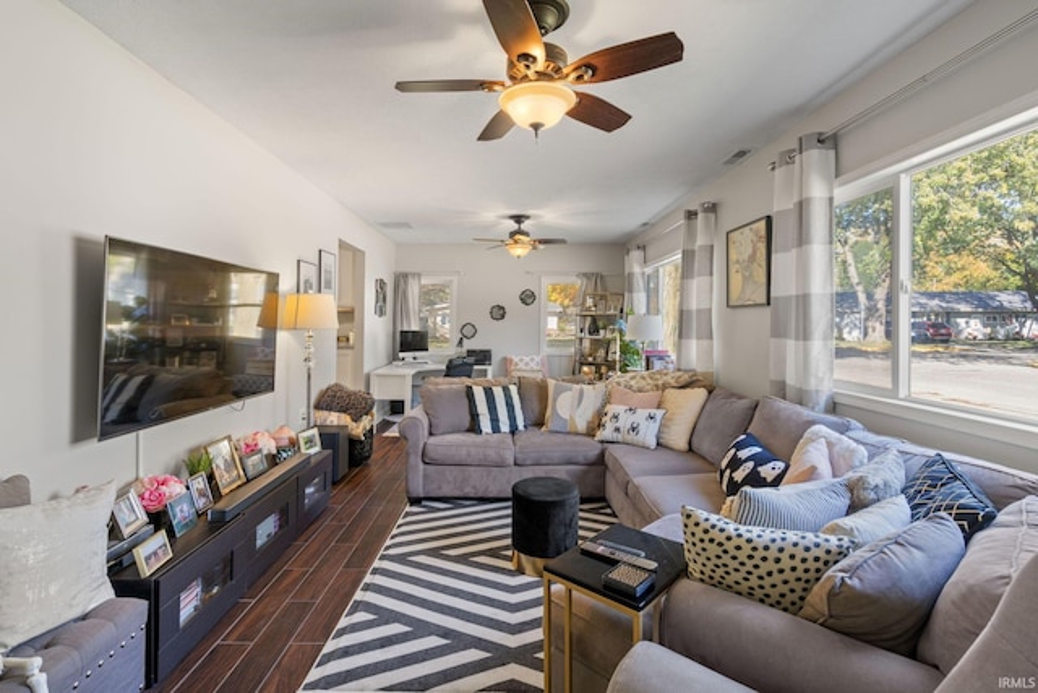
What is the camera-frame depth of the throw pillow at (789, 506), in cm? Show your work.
Opposite edges: (728, 515), (850, 504)
Actual size across the view ≈ 35.2 cm
Apparent size = √((850 - 728)² + (515 - 504)²) = 122 px
Focal length ≈ 450 px
Distance from the camera = focal length · actual size / apparent size = 450 · 35.2 / 122 = 129.8 cm
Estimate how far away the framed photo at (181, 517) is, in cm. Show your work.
Opposite edges: (177, 495), (187, 531)
Actual size across the view ≈ 16.3 cm
Apparent size = √((187 - 177)² + (531 - 495)²) = 37 px
Distance from the camera = focal length · actual size / apparent size = 450 · 16.3 / 37 = 198.2 cm
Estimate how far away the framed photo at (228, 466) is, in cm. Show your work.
Opposite edges: (216, 439), (233, 490)
Actual size across the view ≈ 29.1 cm
Apparent size = √((233 - 216)² + (490 - 439)²) = 54 px
Distance from the camera = focal length · actual size / apparent size = 450 · 29.1 / 54 = 242.5 cm
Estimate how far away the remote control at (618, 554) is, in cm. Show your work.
Opposite edges: (579, 544), (658, 566)
Actual size across the view ≈ 25.3 cm
Apparent size = √((658 - 579)² + (566 - 544)²) = 82 px
Distance from the camera = focal length · actual size / apparent size = 450 · 25.3 / 82 = 138.8 cm
